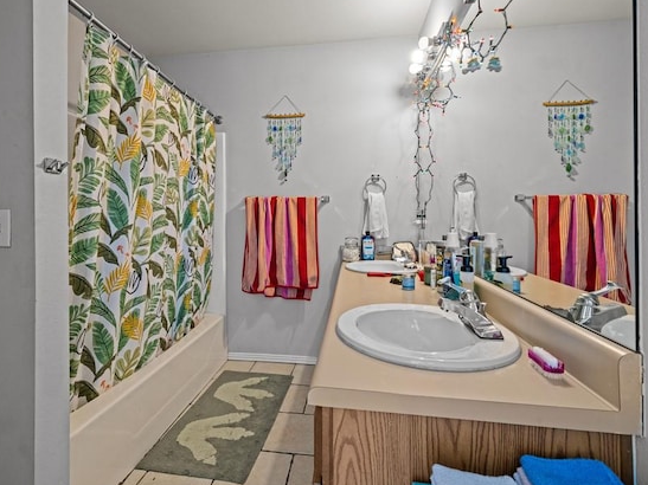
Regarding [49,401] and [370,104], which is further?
[370,104]

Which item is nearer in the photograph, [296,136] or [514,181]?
[514,181]

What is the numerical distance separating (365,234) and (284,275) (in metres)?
0.65

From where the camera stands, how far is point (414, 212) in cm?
244

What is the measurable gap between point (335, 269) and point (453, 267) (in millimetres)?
1212

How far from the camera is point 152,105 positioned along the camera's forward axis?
168 cm

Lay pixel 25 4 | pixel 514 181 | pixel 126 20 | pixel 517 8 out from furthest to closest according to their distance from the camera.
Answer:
pixel 126 20, pixel 514 181, pixel 517 8, pixel 25 4

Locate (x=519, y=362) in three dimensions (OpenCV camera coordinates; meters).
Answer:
(0.44, 0.27, 0.81)

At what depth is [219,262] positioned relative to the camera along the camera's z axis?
265 centimetres

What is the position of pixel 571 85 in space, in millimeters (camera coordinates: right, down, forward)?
(668, -426, 978)

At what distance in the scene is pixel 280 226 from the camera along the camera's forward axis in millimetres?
2525

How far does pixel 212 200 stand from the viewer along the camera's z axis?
256 centimetres

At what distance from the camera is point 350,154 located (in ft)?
8.31

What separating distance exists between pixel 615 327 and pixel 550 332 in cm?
15

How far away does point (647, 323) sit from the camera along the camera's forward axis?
0.64m

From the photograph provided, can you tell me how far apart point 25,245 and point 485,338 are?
129cm

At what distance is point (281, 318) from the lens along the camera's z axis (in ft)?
8.77

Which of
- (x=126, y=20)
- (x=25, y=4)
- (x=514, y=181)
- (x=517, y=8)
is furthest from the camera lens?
(x=126, y=20)

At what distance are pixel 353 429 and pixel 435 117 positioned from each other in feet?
6.60

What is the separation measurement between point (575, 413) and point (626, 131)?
1.88 ft

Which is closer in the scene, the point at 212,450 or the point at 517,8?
the point at 517,8

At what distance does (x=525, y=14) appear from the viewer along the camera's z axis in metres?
1.15

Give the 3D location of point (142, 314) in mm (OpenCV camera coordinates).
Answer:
(-885, 348, 1645)
